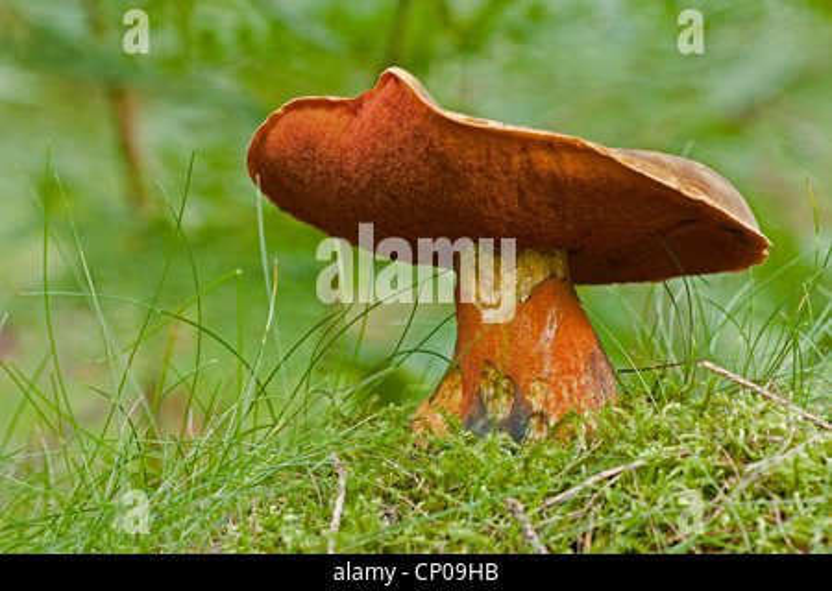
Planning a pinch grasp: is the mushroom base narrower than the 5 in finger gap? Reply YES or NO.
YES
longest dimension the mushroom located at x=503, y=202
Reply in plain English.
Somewhere around 5.4 in.
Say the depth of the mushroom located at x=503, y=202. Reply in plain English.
The camera is 10.4 in from the mushroom located at x=503, y=202.
